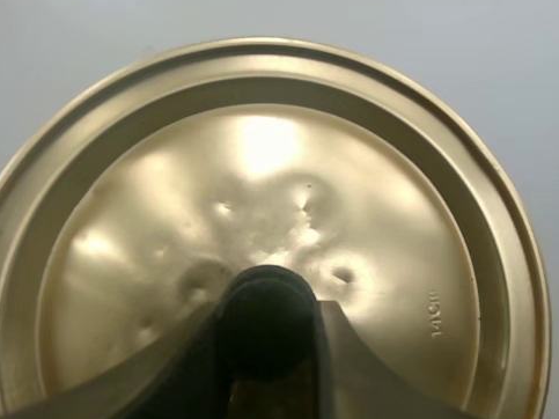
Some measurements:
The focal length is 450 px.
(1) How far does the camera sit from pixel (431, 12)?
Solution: Around 40.8 centimetres.
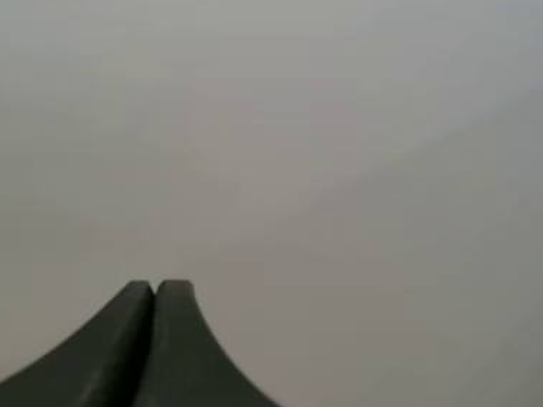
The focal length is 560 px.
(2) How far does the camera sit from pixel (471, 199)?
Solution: Around 43.7 centimetres.
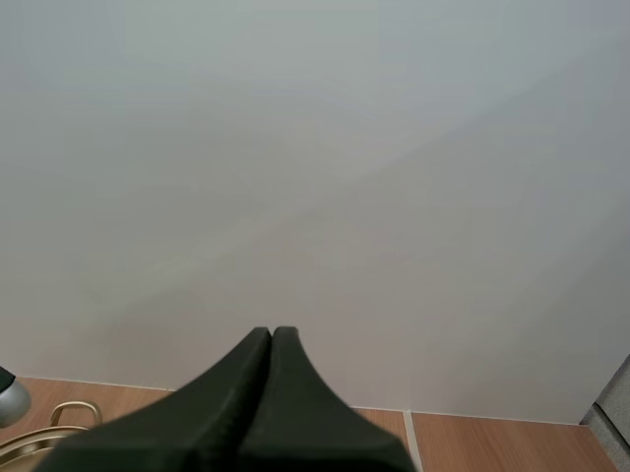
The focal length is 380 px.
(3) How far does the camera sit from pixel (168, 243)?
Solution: Around 42.0 centimetres.
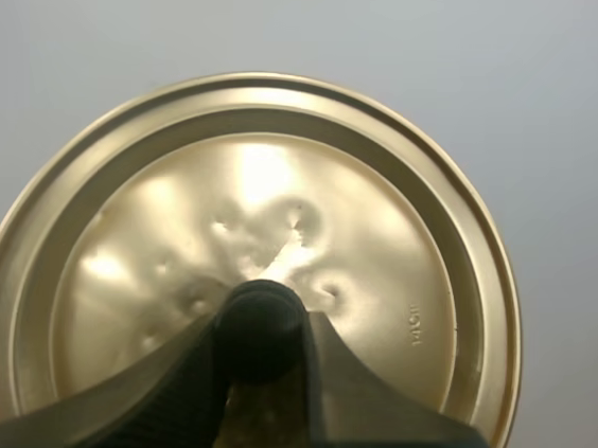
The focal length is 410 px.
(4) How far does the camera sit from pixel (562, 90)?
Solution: Around 30.7 centimetres.
